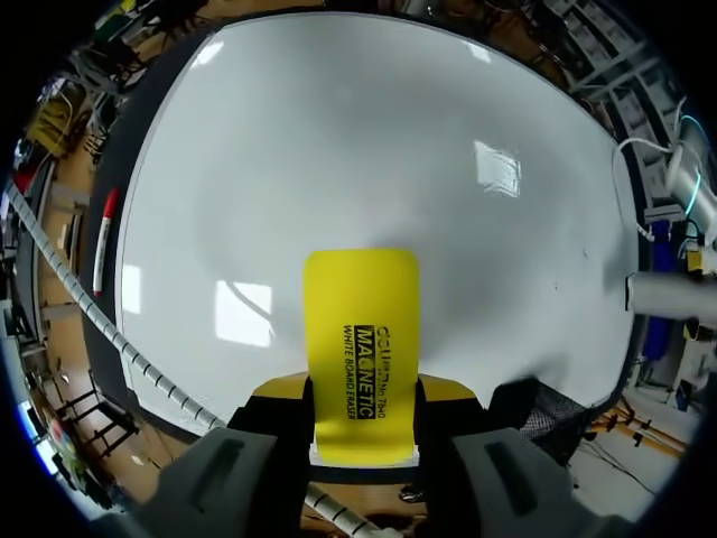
The actual distance between the point at column 398, row 98 and the point at column 189, row 221 is close to 238 mm.
distance from the point at column 561, row 225 to the point at column 550, row 322 is roughly 116 mm
The distance separating the point at column 382, row 185 and the point at column 196, row 286 is roughly 191 mm.
